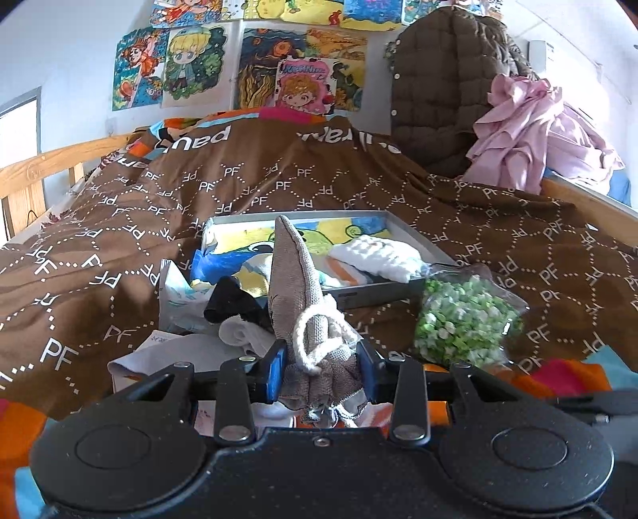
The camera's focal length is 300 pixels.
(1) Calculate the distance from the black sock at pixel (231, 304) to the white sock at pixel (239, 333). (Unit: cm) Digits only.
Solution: 2.8
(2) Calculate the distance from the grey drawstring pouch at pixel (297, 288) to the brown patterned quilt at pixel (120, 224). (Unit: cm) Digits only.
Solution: 36.5
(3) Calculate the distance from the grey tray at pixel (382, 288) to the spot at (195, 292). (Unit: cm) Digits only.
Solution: 21.1
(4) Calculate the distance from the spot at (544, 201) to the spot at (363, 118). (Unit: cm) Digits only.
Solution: 90.5
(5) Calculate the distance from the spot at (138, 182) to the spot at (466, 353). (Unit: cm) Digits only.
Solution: 66.1
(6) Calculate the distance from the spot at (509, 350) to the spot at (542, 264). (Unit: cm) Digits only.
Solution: 18.3
